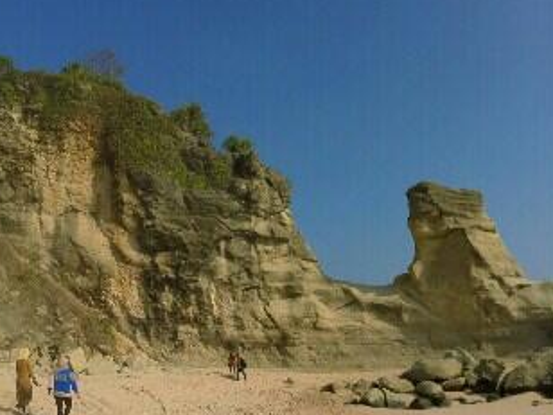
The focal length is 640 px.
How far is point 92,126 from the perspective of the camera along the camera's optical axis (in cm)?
2929

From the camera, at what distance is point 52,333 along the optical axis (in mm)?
22982

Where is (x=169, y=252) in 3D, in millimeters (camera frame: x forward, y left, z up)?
(28537, 4532, -1899)

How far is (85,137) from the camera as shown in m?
29.0

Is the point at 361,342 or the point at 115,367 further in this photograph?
the point at 361,342

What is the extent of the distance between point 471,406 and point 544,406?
216 cm

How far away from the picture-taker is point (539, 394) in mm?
20712

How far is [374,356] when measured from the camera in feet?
98.8

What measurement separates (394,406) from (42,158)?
57.4 feet

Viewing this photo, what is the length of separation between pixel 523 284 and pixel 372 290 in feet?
25.1

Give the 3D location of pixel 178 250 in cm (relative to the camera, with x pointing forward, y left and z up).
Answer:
(2857, 416, -183)

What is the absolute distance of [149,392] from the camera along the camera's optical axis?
19449mm

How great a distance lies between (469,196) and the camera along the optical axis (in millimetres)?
33206

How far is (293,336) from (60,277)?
10.2 meters

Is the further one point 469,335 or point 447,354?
point 469,335

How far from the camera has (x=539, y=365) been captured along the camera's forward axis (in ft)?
71.7

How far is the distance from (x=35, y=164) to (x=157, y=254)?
6199 millimetres

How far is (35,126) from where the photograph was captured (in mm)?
28027

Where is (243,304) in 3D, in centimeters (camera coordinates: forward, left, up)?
(2912, 139, -428)

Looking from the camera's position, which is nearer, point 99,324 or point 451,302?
point 99,324

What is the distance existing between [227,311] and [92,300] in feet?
18.3
